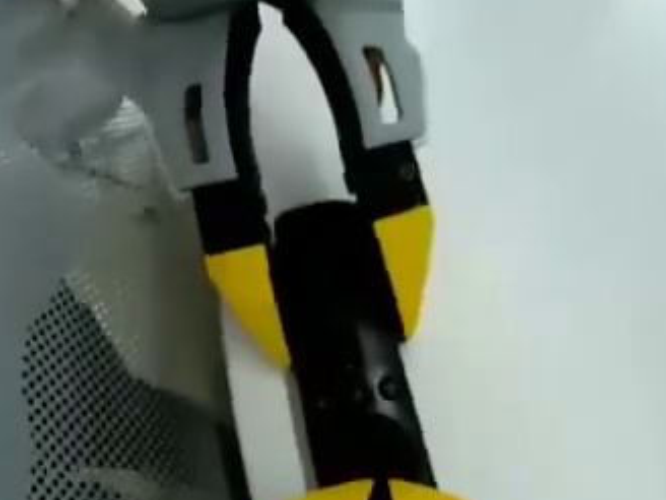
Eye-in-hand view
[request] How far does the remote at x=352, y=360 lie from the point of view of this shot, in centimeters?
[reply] Approximately 13.7 centimeters
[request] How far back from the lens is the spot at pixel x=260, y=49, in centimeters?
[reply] Approximately 28.7 centimeters
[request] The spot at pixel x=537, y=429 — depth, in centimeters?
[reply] Approximately 13.6 centimeters
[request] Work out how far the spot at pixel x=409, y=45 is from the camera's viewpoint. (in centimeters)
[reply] Approximately 12.5 centimeters
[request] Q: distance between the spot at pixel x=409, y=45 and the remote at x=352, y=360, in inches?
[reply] Approximately 4.1 inches
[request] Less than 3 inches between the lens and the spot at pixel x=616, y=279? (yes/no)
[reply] No
